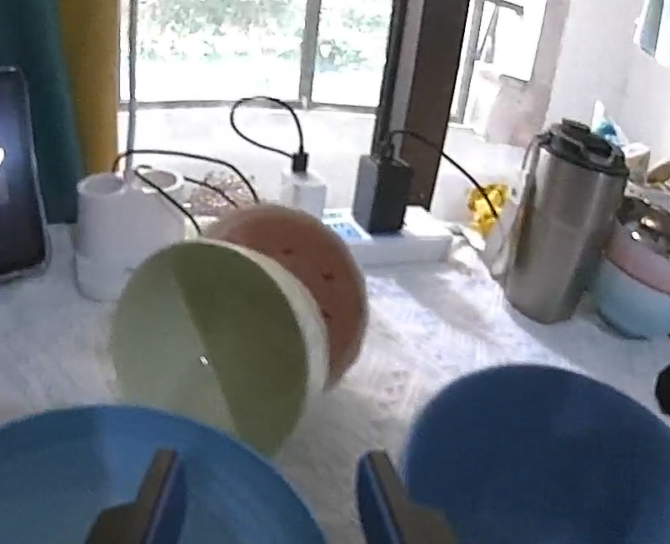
Tell me the distance from the camera to the green bowl @ (212, 343). Use mm. Digits only. 297
I need to know: is the pink bowl @ (321, 268) nearer the camera than the point at (58, 205) is? yep
What's the length of the vector from the point at (175, 294) to the pink bowl @ (321, 268) (mm)? Digits only. 83
How far from the camera would you say the point at (49, 400) is (mm)? Digits only. 264
What's the camera's distance to the point at (667, 387) (mm)? Digits only. 148
